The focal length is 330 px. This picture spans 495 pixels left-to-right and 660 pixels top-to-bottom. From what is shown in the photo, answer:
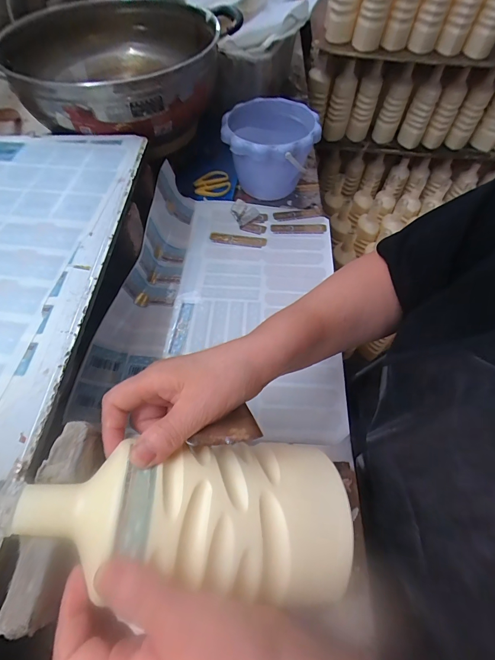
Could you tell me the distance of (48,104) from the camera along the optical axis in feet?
1.478

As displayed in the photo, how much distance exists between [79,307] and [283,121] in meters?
0.479

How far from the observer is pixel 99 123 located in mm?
448

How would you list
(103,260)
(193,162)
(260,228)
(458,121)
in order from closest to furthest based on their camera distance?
(103,260) < (260,228) < (193,162) < (458,121)

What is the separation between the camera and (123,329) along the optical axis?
0.449 metres

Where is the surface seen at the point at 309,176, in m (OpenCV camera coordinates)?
(0.118, -0.291, 0.633)

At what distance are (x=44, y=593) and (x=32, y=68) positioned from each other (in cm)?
75.3

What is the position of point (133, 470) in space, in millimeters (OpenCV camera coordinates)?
(-74, 91, 217)

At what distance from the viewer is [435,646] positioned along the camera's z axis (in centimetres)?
22.2

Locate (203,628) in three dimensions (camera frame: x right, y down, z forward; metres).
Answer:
(-0.023, 0.157, 0.176)

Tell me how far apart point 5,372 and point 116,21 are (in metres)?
0.564

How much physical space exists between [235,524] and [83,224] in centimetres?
34.6

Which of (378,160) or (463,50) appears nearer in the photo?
(463,50)

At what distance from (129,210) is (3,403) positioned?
9.95 inches

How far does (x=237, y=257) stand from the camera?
1.751 ft

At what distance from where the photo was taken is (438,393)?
241 mm

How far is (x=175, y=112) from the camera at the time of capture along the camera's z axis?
0.497m

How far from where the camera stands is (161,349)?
44.4 centimetres

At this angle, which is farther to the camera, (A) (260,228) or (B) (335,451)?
(A) (260,228)

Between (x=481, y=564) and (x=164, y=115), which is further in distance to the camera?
(x=164, y=115)

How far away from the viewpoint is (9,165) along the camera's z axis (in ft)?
1.442

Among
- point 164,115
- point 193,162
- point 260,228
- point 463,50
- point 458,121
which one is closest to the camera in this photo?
point 164,115

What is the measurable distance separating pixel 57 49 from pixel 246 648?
2.636 feet
